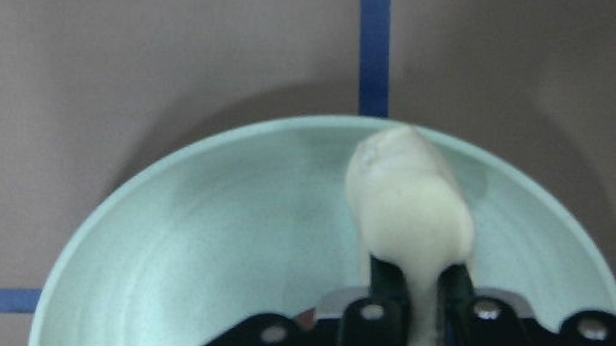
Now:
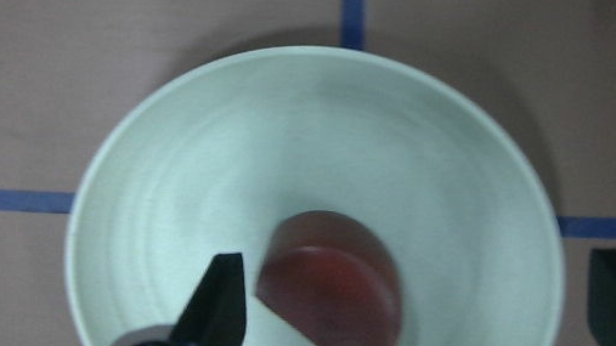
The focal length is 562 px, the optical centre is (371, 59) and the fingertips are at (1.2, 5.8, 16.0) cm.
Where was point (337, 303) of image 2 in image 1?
out of view
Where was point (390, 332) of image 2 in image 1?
out of view
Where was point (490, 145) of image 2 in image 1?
[542, 216]
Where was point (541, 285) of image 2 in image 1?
out of view
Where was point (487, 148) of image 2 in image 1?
[539, 221]
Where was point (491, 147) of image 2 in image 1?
[543, 219]
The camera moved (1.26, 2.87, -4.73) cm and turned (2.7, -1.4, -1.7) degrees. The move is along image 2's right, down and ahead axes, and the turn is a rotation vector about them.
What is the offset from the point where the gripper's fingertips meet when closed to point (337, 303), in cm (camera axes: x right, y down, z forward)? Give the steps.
In image 1: out of view, so can't triangulate
Estimated depth ≈ 20.9 cm
Right of the camera = (x − centre x) × depth / focal length = (337 − 371) × 20.9 / 562 = -1.3 cm
Down from the camera = (y − centre y) × depth / focal length = (303 − 59) × 20.9 / 562 = 9.1 cm
From the fingertips = (right, down, depth) − fingertips = (-1.3, 9.1, 20.9) − (1.2, 5.8, 16.0) = (-2.5, 3.3, 4.9) cm
Between the fingers? no
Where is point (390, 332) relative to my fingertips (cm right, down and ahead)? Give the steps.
In image 1: out of view, so can't triangulate
Estimated depth ≈ 21.4 cm
Right of the camera = (x − centre x) × depth / focal length = (390 − 371) × 21.4 / 562 = 0.7 cm
Down from the camera = (y − centre y) × depth / focal length = (332 − 59) × 21.4 / 562 = 10.4 cm
From the fingertips = (right, down, depth) − fingertips = (0.7, 10.4, 21.4) − (1.2, 5.8, 16.0) = (-0.5, 4.6, 5.4) cm
Between the fingers? no
